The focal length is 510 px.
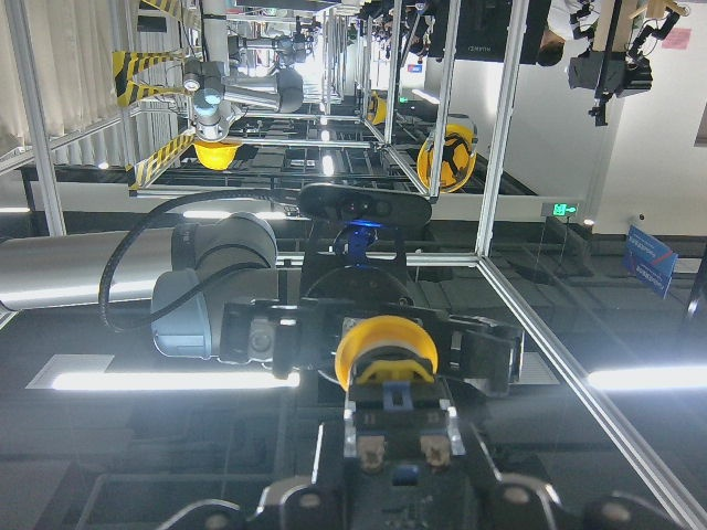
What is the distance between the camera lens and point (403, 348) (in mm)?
180

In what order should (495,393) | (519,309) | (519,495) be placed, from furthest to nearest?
1. (519,309)
2. (495,393)
3. (519,495)

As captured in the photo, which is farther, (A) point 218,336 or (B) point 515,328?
(A) point 218,336

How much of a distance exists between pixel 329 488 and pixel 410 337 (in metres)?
0.080

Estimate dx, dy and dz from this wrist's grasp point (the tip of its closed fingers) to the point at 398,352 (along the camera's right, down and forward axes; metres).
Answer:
(0.002, -0.028, 0.016)

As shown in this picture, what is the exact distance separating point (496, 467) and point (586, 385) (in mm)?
914

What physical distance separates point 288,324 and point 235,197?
0.212 m

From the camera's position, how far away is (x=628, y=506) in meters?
0.103

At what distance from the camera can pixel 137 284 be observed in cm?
47.9

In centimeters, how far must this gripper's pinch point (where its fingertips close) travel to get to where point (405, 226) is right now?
18.6

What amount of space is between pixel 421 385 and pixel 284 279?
0.266 meters

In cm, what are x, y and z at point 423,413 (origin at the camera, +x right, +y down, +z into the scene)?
(1.8, 4.2, 14.5)

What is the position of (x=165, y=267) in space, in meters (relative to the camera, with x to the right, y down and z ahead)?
(-0.181, 0.004, 0.479)

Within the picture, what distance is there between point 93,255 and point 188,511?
1.486 feet

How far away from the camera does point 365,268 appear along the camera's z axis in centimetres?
30.5

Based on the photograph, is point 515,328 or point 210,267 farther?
point 210,267

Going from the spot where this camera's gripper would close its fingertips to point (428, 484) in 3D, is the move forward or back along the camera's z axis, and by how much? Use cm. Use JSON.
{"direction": "back", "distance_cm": 3.2}

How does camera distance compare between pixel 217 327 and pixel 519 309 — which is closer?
pixel 217 327

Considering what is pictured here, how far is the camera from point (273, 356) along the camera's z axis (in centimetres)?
22.4

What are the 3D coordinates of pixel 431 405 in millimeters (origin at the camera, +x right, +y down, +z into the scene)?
(22, 42, 151)

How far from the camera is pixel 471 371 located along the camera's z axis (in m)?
0.210

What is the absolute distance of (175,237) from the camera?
463 millimetres

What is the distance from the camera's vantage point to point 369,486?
127 mm

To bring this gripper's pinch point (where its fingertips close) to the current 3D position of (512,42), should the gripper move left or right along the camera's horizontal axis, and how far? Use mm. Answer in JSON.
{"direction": "right", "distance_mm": 369}

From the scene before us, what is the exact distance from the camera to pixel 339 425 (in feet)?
0.504

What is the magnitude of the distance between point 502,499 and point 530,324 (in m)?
1.090

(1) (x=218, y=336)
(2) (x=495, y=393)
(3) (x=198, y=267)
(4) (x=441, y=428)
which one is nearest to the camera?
(4) (x=441, y=428)
